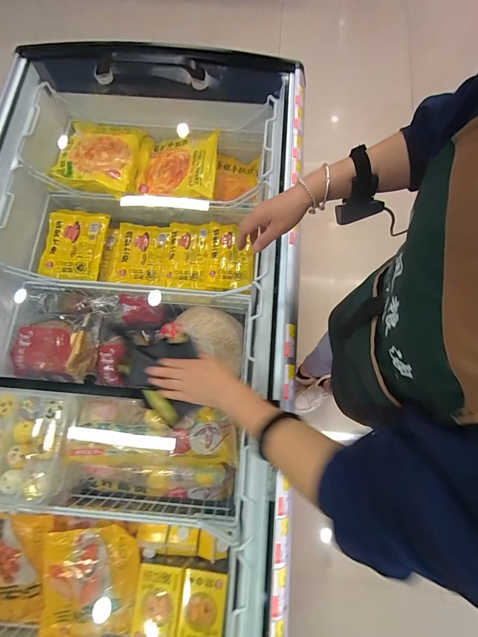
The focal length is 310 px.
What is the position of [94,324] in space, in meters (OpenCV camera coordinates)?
(-0.395, 0.015, 0.843)

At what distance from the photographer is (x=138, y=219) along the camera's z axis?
40.49 inches

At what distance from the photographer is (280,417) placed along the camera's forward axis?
44.2cm

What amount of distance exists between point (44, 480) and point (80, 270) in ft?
1.746

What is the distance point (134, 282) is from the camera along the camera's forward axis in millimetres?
916

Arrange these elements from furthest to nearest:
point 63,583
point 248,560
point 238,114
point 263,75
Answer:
point 238,114
point 263,75
point 63,583
point 248,560

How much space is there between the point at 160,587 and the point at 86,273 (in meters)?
0.799

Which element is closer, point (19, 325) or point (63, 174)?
point (19, 325)

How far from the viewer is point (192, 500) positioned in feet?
2.558

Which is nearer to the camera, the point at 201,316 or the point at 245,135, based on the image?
the point at 201,316

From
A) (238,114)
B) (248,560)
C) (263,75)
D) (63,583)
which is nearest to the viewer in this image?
(248,560)

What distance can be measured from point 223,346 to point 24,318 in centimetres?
52.5

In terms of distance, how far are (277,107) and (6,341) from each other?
936 millimetres

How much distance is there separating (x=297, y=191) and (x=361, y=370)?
12.86 inches

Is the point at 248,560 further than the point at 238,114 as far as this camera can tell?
No

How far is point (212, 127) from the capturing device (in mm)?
957

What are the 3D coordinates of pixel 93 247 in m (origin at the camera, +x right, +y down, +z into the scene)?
(-0.414, -0.202, 0.876)

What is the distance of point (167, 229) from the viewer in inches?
37.93

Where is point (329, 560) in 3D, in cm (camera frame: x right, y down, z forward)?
(37.8, 101.2, 129.1)

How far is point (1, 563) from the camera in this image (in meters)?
0.695

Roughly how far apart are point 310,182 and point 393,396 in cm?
33.9

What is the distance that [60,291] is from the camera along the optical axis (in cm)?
86.9

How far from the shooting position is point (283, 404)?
23.64 inches
